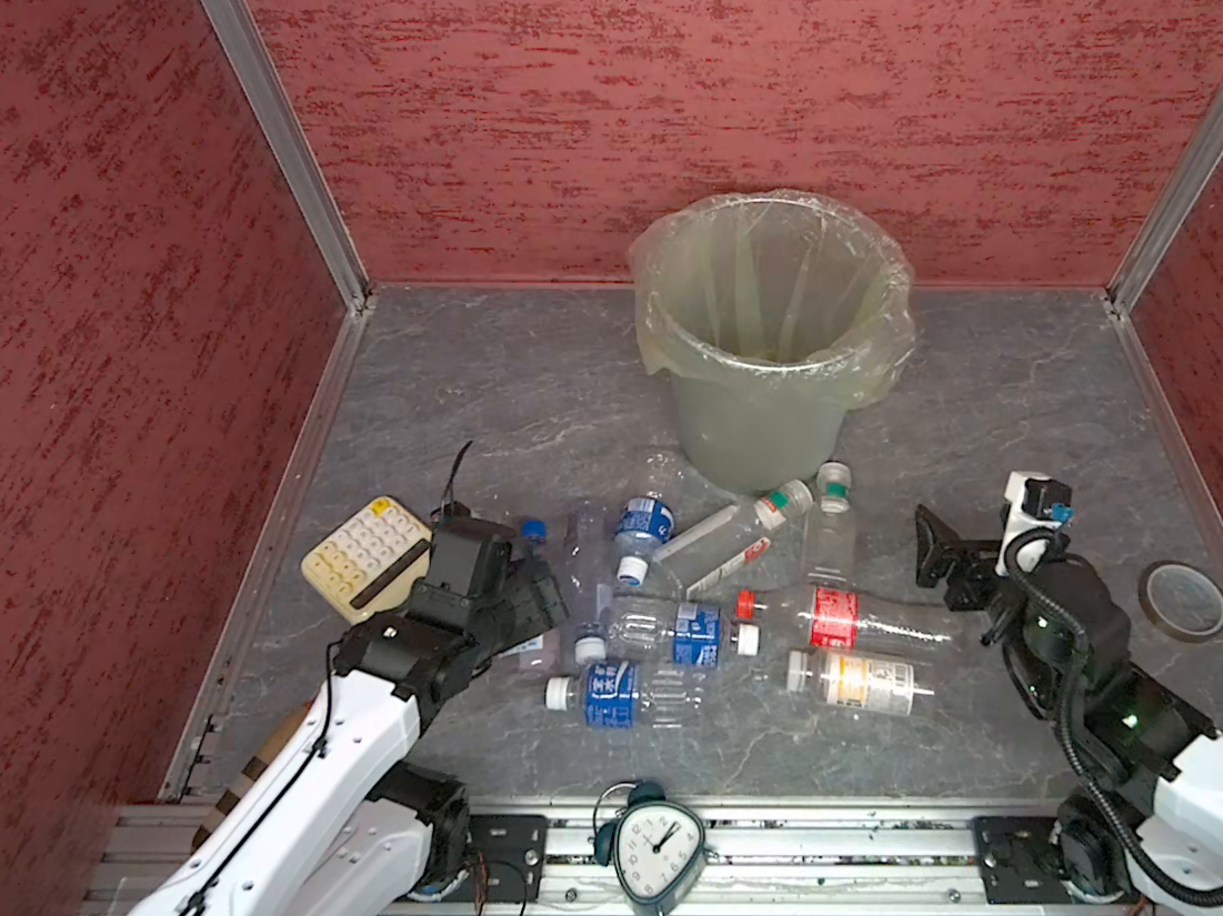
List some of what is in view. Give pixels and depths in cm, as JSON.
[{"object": "clear crushed plastic bottle", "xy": [589, 535], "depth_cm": 94.5}, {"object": "green heart alarm clock", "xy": [654, 844], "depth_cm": 73.1}, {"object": "tape roll", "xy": [1181, 594], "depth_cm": 93.6}, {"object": "clear green bin liner", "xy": [815, 289], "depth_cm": 97.3}]
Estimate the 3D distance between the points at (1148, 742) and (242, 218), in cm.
107.5
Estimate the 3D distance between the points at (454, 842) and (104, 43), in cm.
79.2
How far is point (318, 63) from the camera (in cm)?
98.8
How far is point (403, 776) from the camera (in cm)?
68.0
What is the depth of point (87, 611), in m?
0.737
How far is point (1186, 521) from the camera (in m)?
1.003
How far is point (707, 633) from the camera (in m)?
0.842
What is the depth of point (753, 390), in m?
0.796
